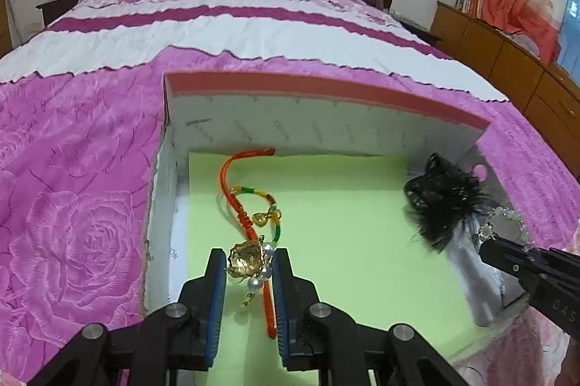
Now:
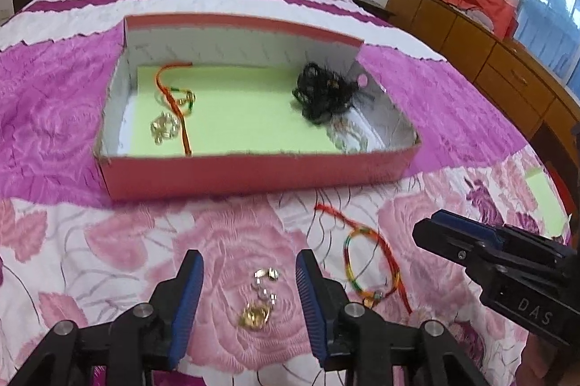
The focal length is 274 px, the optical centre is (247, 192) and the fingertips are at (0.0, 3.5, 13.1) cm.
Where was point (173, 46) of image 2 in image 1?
[245, 123]
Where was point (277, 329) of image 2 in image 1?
out of view
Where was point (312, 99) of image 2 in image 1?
[430, 206]
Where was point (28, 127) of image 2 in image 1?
[26, 241]
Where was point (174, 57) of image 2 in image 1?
[247, 140]
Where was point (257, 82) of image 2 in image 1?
[363, 178]
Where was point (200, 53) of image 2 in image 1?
[288, 134]
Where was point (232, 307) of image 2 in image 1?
out of view
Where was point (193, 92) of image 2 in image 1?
[276, 200]
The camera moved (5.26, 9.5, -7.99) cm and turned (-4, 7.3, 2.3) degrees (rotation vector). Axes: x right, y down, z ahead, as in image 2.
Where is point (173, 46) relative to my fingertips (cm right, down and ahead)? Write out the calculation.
Same point in image 1: (245, 123)
Lens distortion: too large to triangulate
Depth ~ 24.5 cm
Right of the camera ~ -7.6 cm
Down from the camera ~ -14.9 cm
From the fingertips = (right, down, depth) - fingertips = (-7.6, -14.9, 24.5) - (0.0, 3.5, 13.1) = (-7.6, -18.4, 11.4) cm
Between the fingers? no
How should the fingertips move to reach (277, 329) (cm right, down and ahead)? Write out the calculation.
Same point in image 1: out of view, so can't triangulate
Depth ~ 14.8 cm
Right of the camera ~ 1.8 cm
Down from the camera ~ 8.2 cm
From the fingertips = (right, down, depth) - fingertips = (1.8, 8.2, 14.8) - (0.0, 3.5, 13.1) = (1.8, 4.7, 1.7) cm
Between the fingers? no
